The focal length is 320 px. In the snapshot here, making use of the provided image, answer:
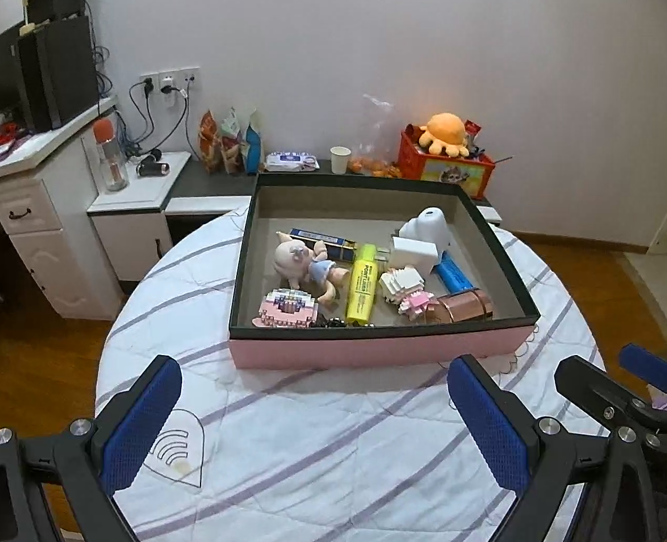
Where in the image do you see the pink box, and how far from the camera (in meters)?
(371, 352), 0.260 meters

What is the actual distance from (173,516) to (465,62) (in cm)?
141.2

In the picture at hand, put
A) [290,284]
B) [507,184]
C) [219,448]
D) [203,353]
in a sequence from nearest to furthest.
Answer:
[219,448] → [203,353] → [290,284] → [507,184]

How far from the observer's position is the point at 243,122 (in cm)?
103.6

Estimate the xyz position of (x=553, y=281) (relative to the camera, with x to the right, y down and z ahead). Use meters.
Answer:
(0.313, 0.017, 0.382)

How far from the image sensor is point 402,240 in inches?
13.34

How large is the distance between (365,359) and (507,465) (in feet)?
0.667

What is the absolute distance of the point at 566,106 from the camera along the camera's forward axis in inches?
42.37

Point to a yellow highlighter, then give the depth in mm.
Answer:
(361,284), 327 mm

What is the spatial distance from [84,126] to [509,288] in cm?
124.0

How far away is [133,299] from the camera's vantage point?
11.90 inches

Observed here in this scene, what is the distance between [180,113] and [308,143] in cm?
52.0

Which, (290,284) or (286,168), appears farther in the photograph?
(286,168)

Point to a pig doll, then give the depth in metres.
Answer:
[303, 263], 0.306 metres

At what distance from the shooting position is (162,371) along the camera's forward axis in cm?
9.1

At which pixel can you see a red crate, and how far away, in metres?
[445,168], 1.062 metres

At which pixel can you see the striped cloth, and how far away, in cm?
(319,469), 20.9 cm

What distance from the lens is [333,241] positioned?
14.13 inches

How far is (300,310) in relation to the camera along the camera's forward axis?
286mm

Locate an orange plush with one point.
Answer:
(445,132)

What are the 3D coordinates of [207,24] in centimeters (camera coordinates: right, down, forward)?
(-41.9, -85.3, 80.9)

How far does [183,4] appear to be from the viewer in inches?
28.88

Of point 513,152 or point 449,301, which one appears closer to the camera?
point 449,301
